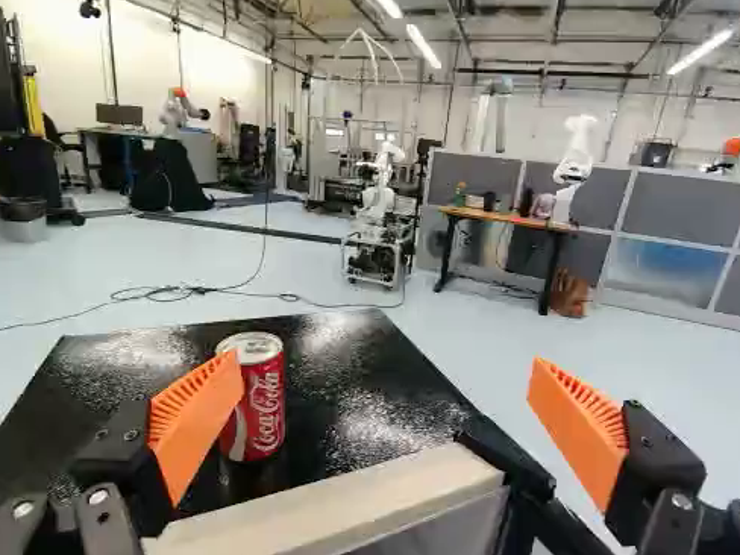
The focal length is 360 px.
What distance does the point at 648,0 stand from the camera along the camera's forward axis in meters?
5.791

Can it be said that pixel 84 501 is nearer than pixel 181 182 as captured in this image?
Yes

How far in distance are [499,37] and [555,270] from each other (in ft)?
20.200

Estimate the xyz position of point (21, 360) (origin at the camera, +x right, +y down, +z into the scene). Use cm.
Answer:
(-162.1, 38.7, 173.5)

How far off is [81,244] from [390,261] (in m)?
2.886

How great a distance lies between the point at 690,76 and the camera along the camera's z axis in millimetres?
5902

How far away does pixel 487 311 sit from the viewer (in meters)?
2.838

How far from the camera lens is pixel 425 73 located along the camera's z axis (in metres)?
7.108

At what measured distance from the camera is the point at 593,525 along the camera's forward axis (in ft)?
3.738

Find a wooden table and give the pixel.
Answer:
(511,222)

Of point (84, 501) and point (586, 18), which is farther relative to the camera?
point (586, 18)

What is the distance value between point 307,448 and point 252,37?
9.337 metres

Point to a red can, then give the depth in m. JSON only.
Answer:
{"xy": [253, 396], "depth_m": 0.314}

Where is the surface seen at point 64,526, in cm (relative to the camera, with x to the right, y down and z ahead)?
(-8.7, 7.1, 10.3)

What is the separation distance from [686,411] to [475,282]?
1.963m

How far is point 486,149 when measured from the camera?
405.9 centimetres

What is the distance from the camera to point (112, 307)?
234.3 cm

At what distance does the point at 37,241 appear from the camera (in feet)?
11.396

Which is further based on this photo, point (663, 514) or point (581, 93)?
point (581, 93)
